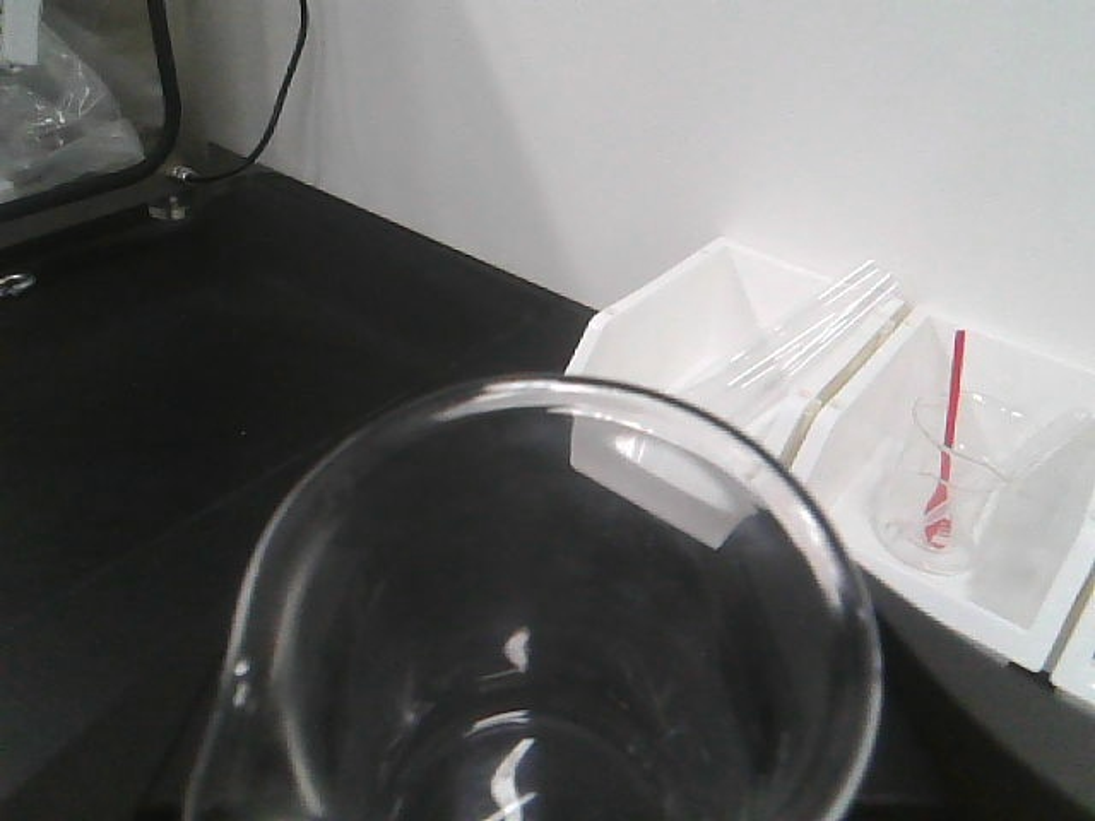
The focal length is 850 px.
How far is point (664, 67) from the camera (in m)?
0.692
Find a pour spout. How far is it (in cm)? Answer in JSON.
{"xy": [548, 669], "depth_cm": 11.6}
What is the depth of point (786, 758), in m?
0.090
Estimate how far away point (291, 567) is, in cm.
9.8
